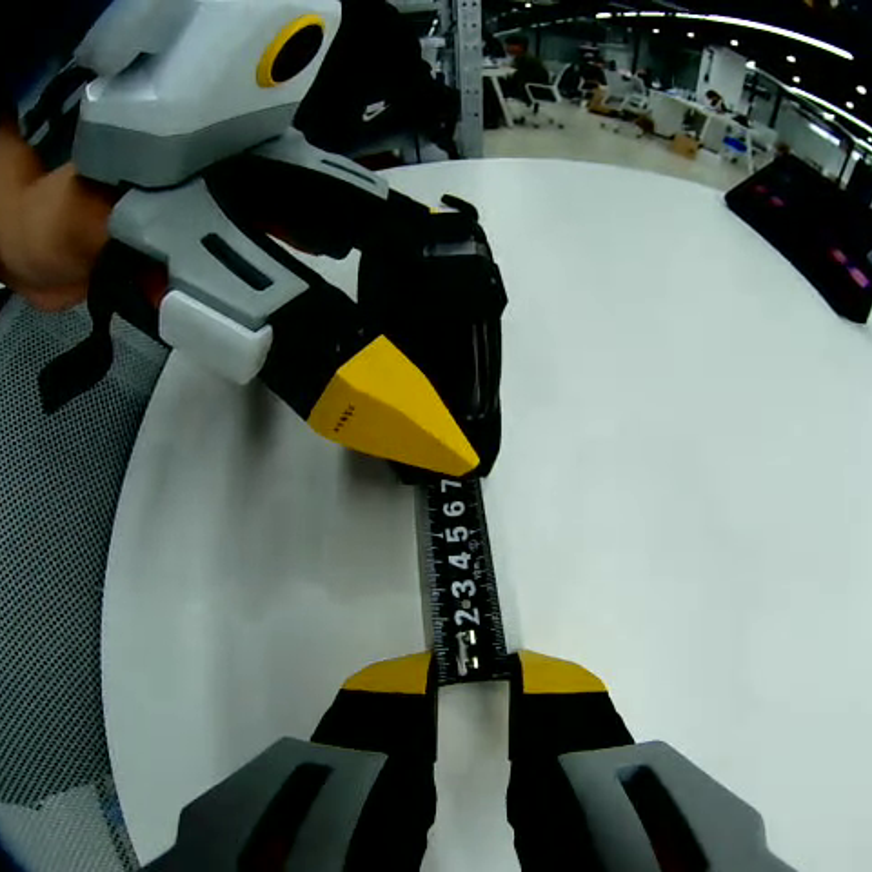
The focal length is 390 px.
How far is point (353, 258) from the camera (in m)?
0.248
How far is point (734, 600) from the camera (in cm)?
13.0
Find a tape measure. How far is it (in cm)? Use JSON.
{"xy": [467, 640], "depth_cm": 10.9}
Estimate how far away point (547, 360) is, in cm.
18.7
